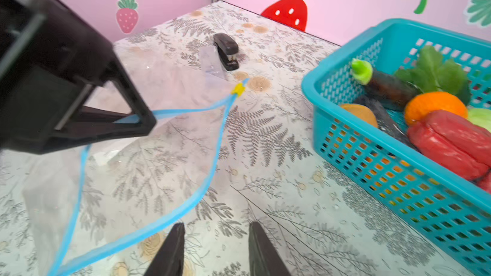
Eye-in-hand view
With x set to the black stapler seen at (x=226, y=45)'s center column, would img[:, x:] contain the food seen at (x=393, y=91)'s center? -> yes
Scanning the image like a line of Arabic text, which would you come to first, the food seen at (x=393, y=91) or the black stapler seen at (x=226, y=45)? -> the food
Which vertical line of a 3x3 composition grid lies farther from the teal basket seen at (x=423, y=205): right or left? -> left
